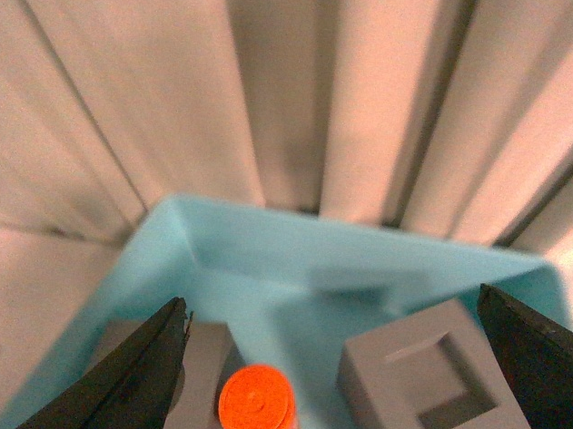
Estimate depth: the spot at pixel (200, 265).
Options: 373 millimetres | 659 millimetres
373 millimetres
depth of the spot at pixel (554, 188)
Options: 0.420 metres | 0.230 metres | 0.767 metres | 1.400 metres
0.230 metres
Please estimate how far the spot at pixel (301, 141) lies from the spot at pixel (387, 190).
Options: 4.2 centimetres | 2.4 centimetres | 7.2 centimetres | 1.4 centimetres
7.2 centimetres
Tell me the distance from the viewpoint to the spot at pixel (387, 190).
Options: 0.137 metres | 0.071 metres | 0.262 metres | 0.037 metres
0.262 metres
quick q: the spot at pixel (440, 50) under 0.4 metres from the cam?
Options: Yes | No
Yes
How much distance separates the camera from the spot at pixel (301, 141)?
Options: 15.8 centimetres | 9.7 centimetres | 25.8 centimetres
25.8 centimetres
